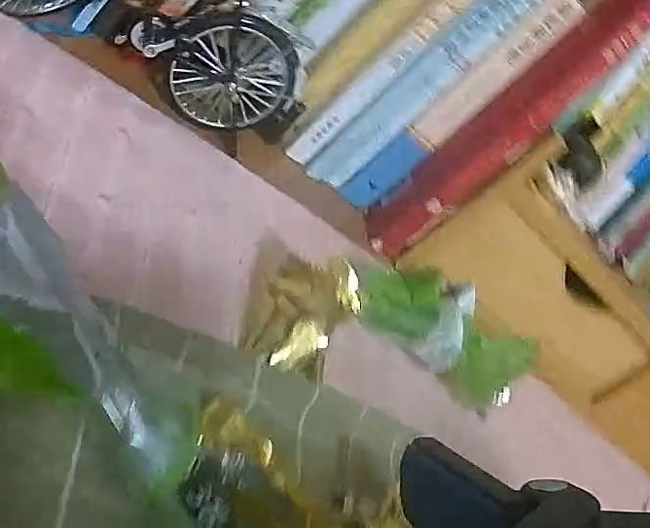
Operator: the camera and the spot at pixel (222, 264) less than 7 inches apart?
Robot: no
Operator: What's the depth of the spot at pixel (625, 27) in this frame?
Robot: ~14.4 inches
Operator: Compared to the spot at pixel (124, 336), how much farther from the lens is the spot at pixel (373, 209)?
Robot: ~9.0 inches
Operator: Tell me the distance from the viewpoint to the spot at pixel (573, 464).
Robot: ~19.0 inches
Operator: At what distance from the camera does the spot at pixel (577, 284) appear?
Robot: ~19.5 inches
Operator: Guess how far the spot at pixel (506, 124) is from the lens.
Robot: ~16.2 inches
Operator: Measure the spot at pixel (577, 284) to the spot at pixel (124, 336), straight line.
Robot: ~14.1 inches
